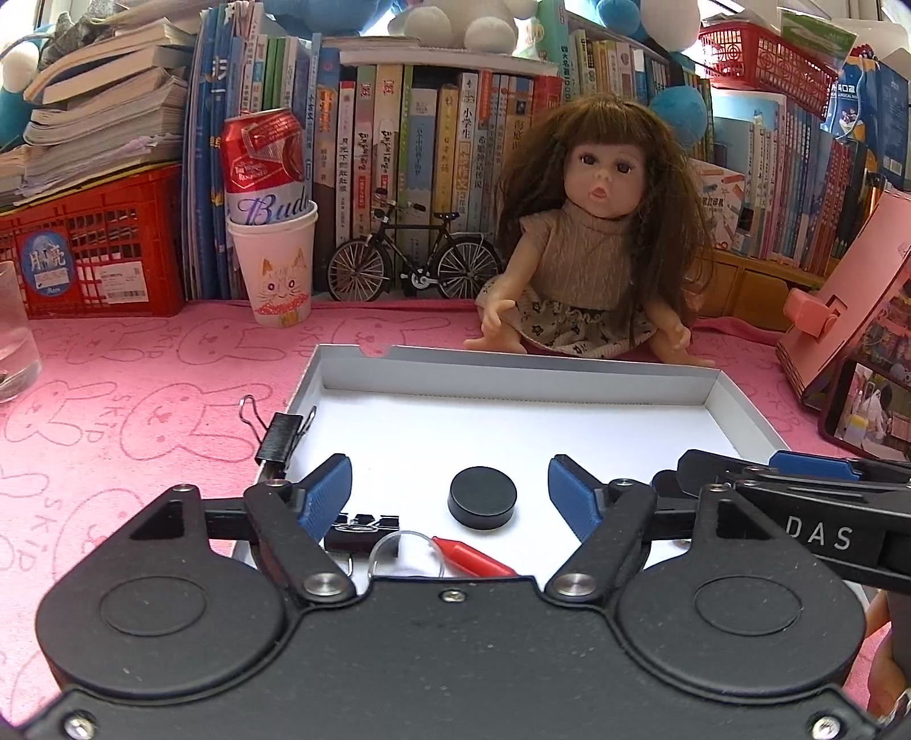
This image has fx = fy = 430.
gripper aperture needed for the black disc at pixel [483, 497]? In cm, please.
Approximately 3.2 cm.
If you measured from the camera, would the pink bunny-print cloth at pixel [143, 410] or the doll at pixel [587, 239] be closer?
The pink bunny-print cloth.
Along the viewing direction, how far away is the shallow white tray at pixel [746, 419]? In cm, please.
Approximately 24.9 cm.
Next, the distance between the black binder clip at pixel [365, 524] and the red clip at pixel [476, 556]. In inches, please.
Approximately 1.9 in.
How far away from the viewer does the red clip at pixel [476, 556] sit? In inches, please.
Approximately 6.6 in.
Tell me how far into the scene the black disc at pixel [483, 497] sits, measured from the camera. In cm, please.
Approximately 19.6 cm.
